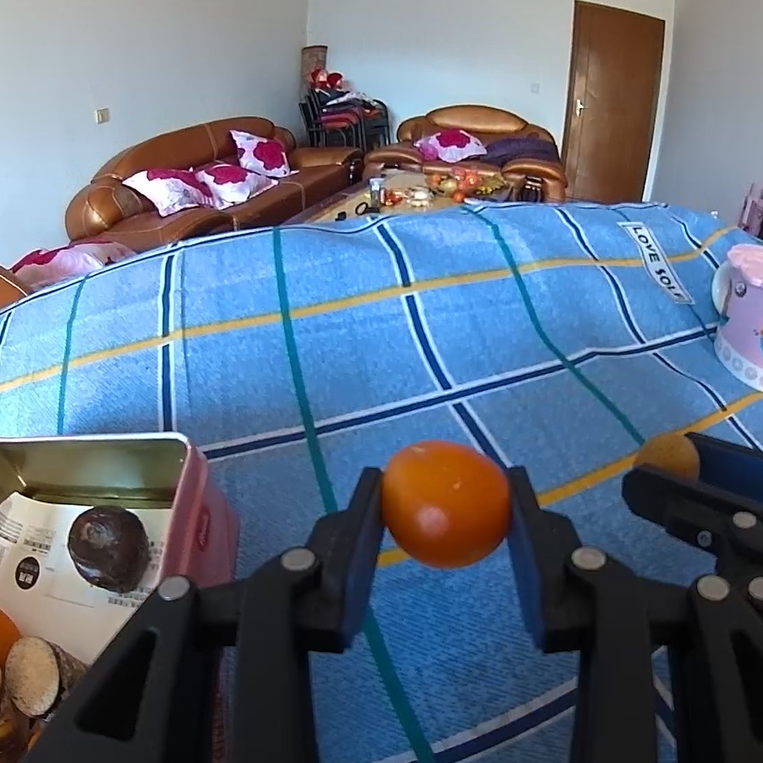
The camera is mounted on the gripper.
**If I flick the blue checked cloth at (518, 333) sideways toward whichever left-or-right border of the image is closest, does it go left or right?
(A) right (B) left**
(A)

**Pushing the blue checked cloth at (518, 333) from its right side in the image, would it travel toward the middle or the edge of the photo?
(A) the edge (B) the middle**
(B)

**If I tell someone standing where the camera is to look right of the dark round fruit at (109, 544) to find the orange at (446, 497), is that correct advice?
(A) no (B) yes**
(B)

